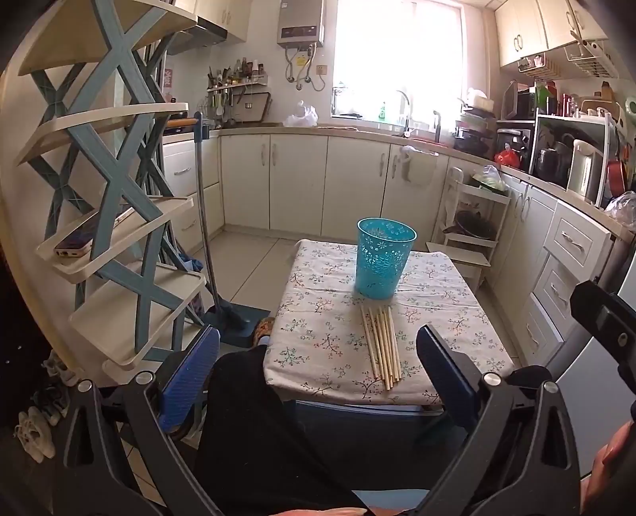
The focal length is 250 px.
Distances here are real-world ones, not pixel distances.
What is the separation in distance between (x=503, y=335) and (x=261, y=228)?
67.26 inches

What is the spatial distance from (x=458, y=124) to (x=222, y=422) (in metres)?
1.985

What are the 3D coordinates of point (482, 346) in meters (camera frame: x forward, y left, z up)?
(0.411, -0.356, -0.190)

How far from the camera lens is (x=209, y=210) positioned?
1.549m

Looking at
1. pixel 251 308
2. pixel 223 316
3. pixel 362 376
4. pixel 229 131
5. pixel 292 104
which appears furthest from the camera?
pixel 292 104

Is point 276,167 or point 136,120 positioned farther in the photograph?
point 276,167

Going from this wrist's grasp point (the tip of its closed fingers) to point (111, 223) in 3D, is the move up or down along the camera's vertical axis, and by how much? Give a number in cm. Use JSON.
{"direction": "up", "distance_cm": 7.6}

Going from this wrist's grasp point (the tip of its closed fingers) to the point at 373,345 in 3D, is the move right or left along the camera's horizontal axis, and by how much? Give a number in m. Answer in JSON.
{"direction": "right", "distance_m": 0.109}

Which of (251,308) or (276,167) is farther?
(276,167)

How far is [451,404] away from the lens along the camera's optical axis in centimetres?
7.0

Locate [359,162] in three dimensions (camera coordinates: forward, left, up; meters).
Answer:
(1.382, -0.258, 0.575)

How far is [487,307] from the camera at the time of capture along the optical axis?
1147mm

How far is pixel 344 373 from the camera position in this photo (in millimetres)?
373

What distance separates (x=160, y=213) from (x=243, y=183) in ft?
4.582

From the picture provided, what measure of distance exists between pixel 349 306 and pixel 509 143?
1725 mm

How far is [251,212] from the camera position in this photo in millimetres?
1693

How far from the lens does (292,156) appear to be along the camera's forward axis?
144.1cm

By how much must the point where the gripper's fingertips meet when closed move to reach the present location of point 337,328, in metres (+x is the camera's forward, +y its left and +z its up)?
(0.340, -0.043, -0.104)

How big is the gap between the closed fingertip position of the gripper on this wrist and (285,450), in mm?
260

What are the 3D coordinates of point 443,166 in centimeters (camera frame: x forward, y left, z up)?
(126.6, -77.0, 55.4)

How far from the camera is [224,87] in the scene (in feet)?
5.133

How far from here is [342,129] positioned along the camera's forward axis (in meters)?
1.302

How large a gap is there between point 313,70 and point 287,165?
37.32 inches

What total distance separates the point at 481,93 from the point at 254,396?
2.119 m

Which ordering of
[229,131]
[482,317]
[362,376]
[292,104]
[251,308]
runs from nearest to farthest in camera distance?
1. [362,376]
2. [482,317]
3. [251,308]
4. [229,131]
5. [292,104]

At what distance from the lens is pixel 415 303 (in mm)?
550

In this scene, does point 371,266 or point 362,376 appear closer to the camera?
point 362,376
